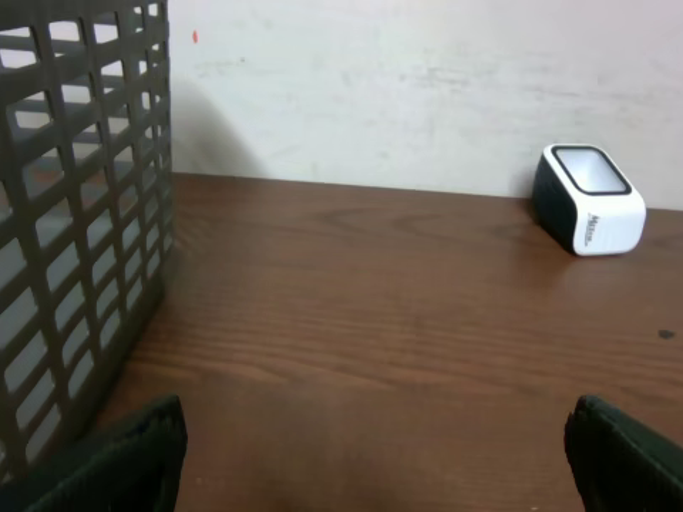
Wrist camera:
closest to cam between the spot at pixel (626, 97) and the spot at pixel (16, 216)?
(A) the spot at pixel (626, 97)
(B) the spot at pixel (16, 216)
B

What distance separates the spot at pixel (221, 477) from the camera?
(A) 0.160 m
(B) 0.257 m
B

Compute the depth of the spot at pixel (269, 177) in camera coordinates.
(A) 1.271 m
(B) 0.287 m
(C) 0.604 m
C

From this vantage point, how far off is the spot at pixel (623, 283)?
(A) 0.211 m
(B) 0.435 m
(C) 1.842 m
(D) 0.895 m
B

